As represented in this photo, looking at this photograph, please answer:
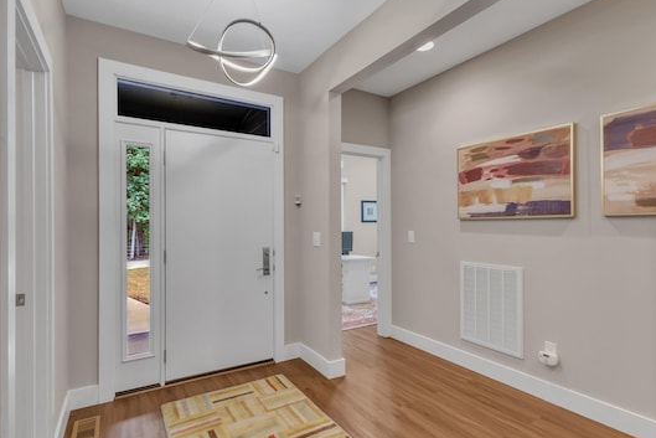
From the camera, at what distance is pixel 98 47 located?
2.66 metres

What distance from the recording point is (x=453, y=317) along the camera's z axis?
11.0 ft

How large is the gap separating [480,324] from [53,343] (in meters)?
2.97

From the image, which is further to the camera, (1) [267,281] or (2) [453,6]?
(1) [267,281]

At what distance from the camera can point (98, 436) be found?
7.33 ft

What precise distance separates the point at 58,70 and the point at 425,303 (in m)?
3.44

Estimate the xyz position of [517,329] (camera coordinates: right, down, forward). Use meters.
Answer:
(1.47, 0.85, 2.81)

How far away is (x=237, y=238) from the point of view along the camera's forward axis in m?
3.19

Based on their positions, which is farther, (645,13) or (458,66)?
(458,66)

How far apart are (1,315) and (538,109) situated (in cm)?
320

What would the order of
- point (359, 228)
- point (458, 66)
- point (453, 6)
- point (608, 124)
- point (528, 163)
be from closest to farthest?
point (453, 6) < point (608, 124) < point (528, 163) < point (458, 66) < point (359, 228)

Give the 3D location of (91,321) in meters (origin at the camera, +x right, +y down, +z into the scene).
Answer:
(-1.66, 0.72, 2.61)

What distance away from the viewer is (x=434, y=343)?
11.6 ft

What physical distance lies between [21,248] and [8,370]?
31.7 inches

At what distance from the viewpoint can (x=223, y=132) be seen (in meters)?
3.14

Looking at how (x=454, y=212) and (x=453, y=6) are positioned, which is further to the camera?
(x=454, y=212)

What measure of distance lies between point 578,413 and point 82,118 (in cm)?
395

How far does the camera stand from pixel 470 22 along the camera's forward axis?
2.62 m

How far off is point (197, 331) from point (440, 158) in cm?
267

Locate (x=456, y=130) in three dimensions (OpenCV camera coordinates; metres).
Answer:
(1.19, -0.81, 3.34)

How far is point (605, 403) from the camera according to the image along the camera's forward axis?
2310 mm

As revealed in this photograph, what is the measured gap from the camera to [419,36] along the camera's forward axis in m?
2.18

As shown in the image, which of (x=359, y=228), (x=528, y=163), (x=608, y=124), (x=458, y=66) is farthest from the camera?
(x=359, y=228)
